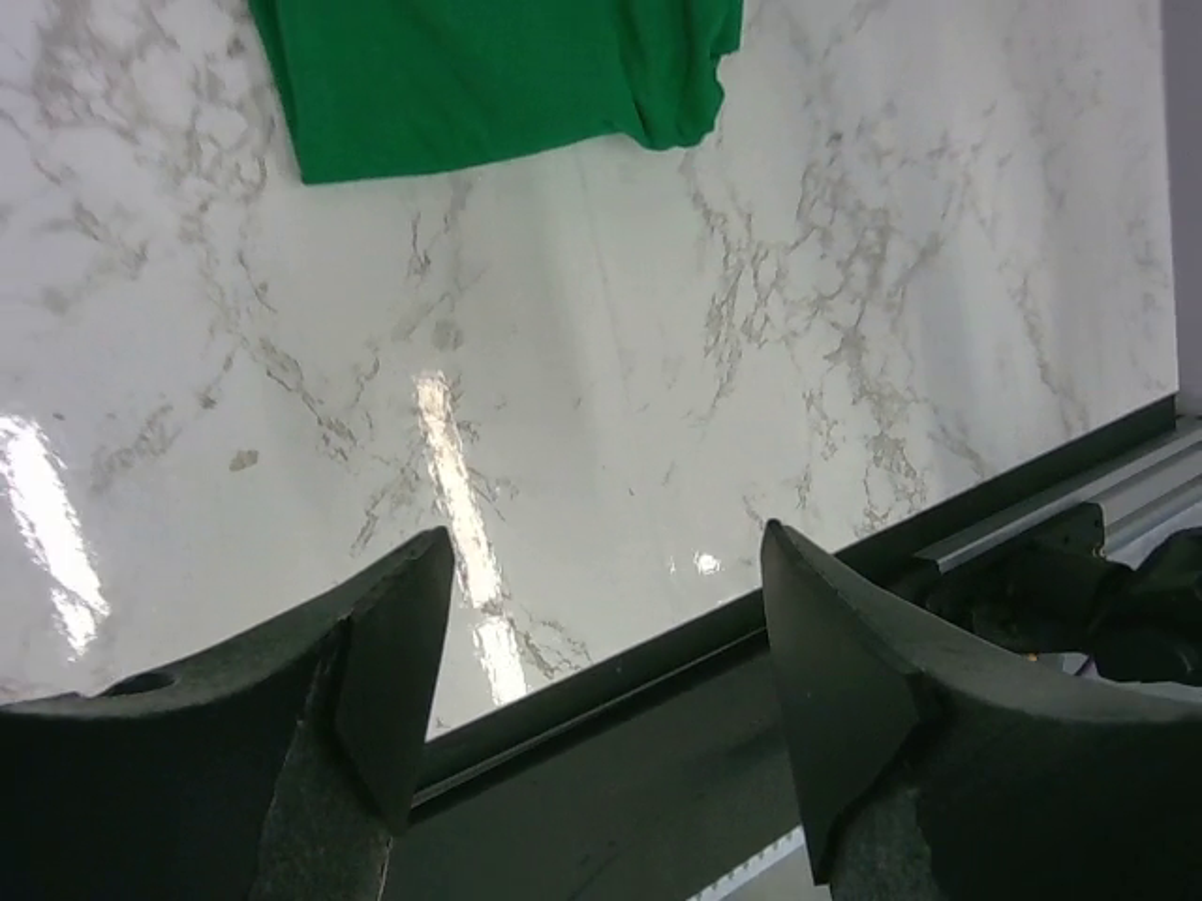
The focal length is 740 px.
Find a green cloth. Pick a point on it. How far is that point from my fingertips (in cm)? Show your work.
Where the fingertips would meet: pixel (603, 545), depth ≈ 14.9 cm
Green cloth: pixel (395, 85), depth ≈ 27.8 cm
Forward = object depth − fingertip depth = 27.8 − 14.9 = 12.9 cm
Right of the fingertips ≈ -8.1 cm
Down from the fingertips ≈ -15.9 cm
Straight-line distance = √(forward² + right² + down²) = √(12.9² + (-8.1)² + (-15.9)²) = 22.0 cm
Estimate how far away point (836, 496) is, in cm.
42.5
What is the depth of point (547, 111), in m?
0.290
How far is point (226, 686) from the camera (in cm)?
7.2
